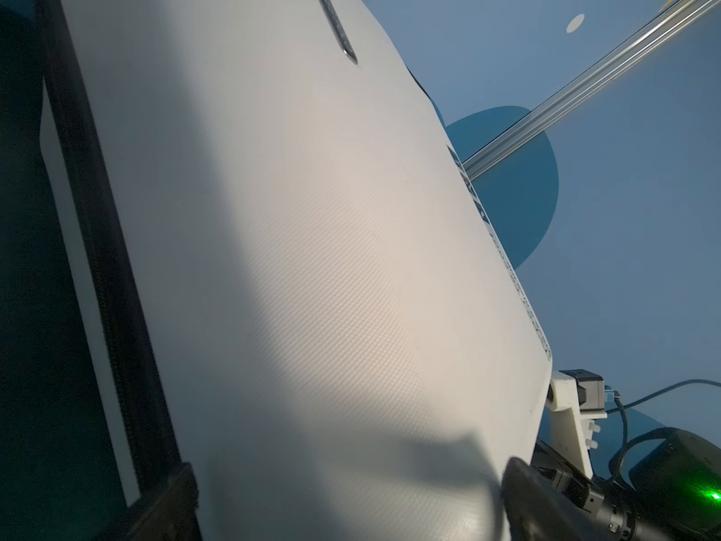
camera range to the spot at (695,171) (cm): 57
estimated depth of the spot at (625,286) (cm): 61
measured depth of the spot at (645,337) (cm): 59
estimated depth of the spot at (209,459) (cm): 9
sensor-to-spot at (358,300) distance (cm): 9
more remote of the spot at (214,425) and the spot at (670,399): spot at (670,399)
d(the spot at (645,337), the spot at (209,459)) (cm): 77
